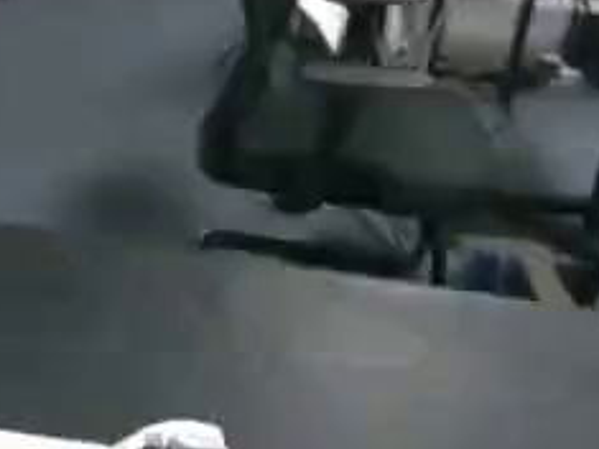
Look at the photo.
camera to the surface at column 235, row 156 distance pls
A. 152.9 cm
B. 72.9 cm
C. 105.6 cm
A.
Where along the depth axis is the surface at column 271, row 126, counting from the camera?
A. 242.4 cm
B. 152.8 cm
B.
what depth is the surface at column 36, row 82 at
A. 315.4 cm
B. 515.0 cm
A.
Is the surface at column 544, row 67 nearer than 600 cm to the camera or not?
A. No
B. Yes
B.
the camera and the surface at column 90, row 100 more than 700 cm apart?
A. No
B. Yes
A.
